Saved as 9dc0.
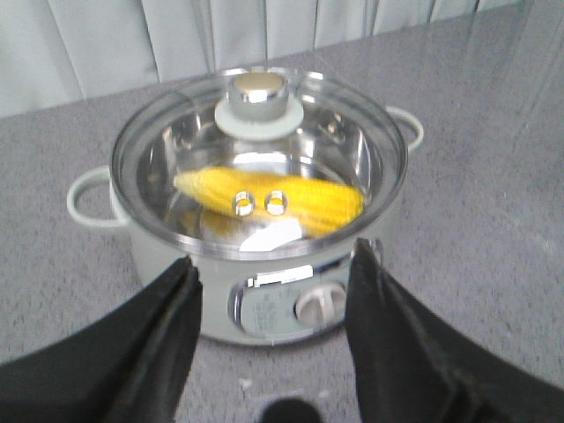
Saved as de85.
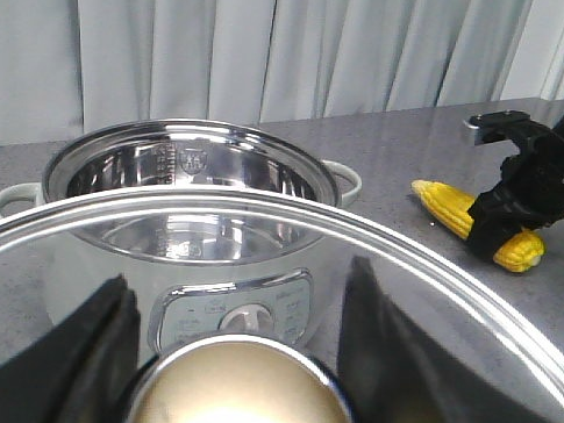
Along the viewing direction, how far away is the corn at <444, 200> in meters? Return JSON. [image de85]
{"answer_m": 0.700}

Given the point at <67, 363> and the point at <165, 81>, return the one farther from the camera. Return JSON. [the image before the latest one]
{"answer": "point at <165, 81>"}

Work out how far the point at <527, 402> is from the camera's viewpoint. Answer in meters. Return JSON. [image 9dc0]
{"answer_m": 0.062}

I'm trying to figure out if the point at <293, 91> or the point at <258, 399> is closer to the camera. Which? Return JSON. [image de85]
{"answer": "point at <258, 399>"}

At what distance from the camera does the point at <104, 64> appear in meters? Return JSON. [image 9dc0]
{"answer_m": 0.637}

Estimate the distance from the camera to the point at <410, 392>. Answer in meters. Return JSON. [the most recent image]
{"answer_m": 0.092}

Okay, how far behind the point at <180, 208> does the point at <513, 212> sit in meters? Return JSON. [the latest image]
{"answer_m": 0.386}

